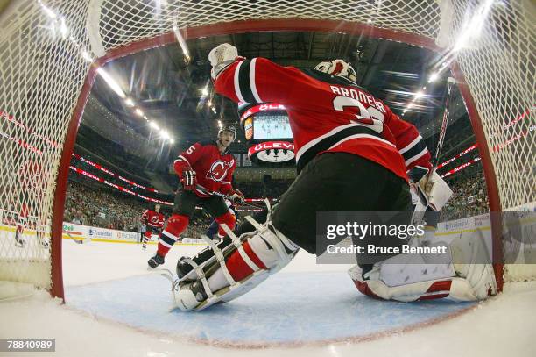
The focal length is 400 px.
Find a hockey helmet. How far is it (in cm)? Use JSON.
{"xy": [338, 69], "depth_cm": 257.1}
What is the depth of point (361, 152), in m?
2.12
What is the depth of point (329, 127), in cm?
223.3
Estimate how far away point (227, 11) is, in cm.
275.5
